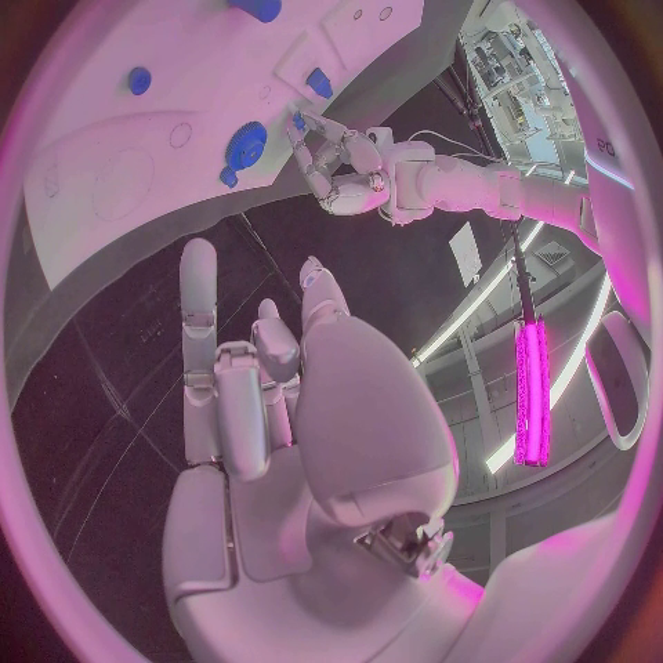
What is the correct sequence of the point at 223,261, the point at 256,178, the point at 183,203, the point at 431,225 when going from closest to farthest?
the point at 183,203 → the point at 256,178 → the point at 223,261 → the point at 431,225

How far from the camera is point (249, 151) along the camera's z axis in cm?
17.9

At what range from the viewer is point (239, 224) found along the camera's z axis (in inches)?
32.97

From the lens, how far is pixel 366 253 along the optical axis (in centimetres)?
97.3

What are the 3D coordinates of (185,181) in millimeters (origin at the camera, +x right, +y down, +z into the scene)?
(-162, -138, 153)

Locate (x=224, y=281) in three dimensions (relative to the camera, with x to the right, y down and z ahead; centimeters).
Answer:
(-44.8, -17.6, 74.5)

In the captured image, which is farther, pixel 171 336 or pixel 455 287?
pixel 455 287

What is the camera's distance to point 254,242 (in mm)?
900

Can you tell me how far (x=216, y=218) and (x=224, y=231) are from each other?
602mm

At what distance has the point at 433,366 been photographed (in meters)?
2.868

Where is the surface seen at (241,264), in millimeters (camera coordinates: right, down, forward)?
(-406, -254, 821)

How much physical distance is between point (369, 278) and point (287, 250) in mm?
469

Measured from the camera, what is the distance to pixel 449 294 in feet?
3.453

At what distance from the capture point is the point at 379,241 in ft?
3.111

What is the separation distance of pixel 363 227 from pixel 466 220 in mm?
697

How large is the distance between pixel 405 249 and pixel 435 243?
0.209m

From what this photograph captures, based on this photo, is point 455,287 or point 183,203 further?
point 455,287

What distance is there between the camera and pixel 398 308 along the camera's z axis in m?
1.075

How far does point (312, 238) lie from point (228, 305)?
502 millimetres

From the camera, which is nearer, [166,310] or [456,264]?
[166,310]

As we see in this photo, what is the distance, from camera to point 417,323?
110.7 centimetres

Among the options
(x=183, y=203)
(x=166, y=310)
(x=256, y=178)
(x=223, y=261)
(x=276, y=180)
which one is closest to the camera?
(x=183, y=203)

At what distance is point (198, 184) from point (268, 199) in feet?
0.856
